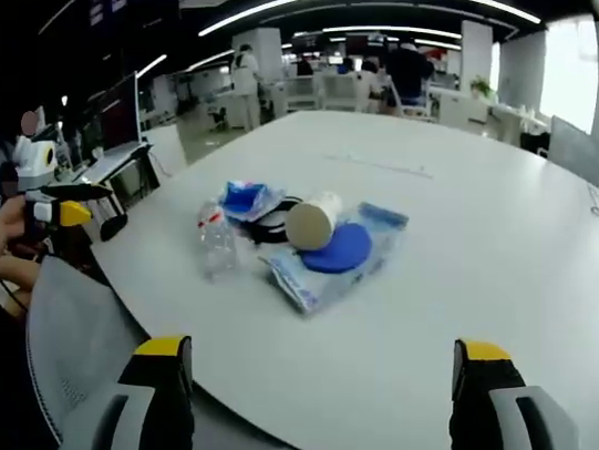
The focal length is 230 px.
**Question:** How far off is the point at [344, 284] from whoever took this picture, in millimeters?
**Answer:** 284

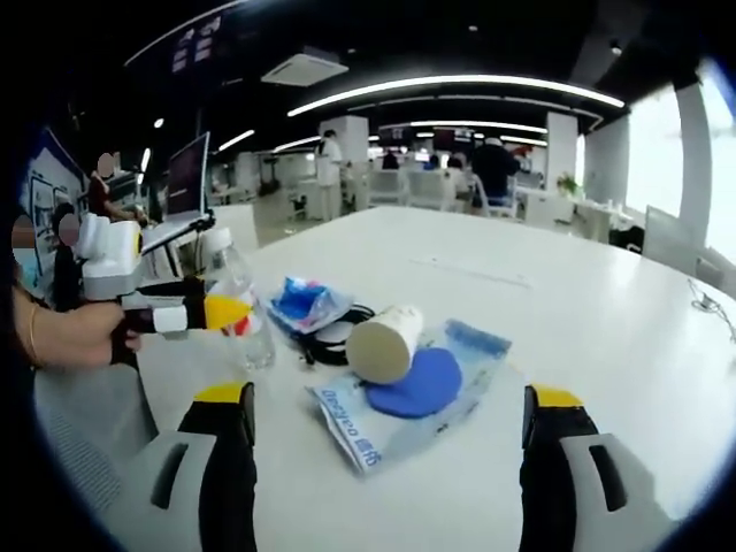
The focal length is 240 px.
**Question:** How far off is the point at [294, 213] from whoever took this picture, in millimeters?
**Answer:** 4601

